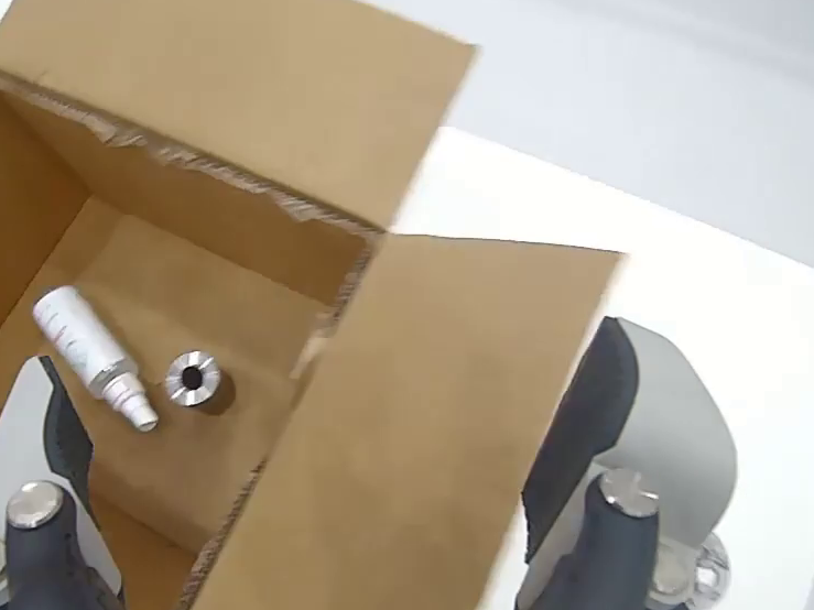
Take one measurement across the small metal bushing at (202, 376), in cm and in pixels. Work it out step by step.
Real size ~ 3.8 cm
Edges: (191, 409), (210, 354)
Size in the image = sqrt((210 - 191)**2 + (409 - 354)**2) = 58 px
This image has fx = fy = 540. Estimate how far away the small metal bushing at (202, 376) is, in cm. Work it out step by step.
Distance = focal length * real size / size in the image = 540 * 3.8 / 58 = 35.4 cm
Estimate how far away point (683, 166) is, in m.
1.18
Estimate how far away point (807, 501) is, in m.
0.37
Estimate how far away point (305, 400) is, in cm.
24.8
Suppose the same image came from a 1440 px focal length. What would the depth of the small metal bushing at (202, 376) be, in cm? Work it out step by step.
Distance = focal length * real size / size in the image = 1440 * 3.8 / 58 = 94.3 cm
